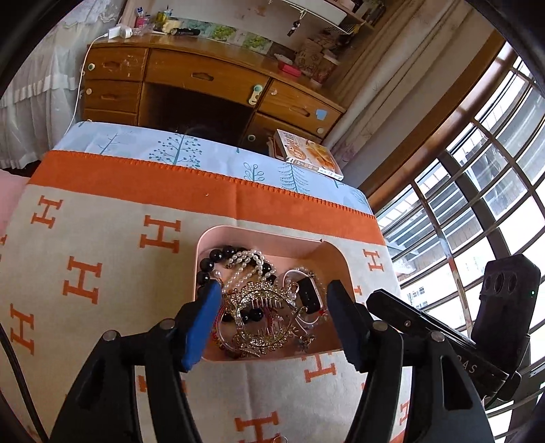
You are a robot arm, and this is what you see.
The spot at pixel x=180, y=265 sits 20.4 centimetres from the camera.
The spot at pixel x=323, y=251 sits 26.0 centimetres from the camera.
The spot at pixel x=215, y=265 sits 21.9 centimetres from the camera.
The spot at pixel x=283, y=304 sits 19.5 centimetres from the camera.
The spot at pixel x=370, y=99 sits 67.1 centimetres from the camera.
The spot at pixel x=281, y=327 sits 18.8 centimetres from the camera.
